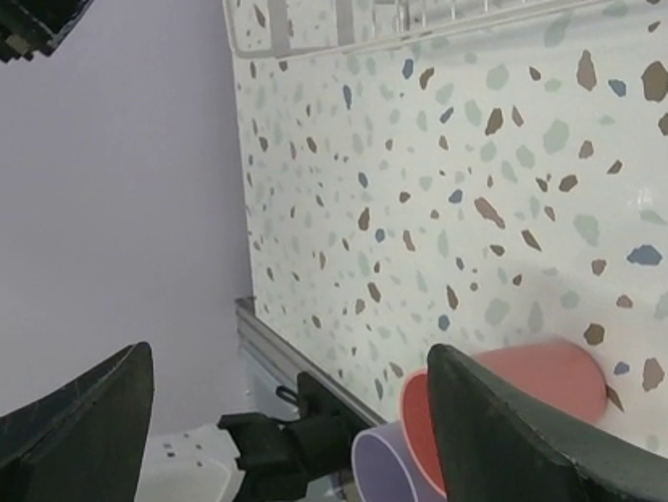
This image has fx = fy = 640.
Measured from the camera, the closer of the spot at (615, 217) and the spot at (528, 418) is the spot at (528, 418).
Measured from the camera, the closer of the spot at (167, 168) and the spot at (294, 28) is the spot at (294, 28).
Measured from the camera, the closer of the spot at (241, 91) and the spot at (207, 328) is the spot at (241, 91).
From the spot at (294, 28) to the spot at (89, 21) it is 0.255 metres.
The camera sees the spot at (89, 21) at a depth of 0.705 metres.
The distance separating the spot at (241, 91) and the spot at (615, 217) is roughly 0.509 metres.
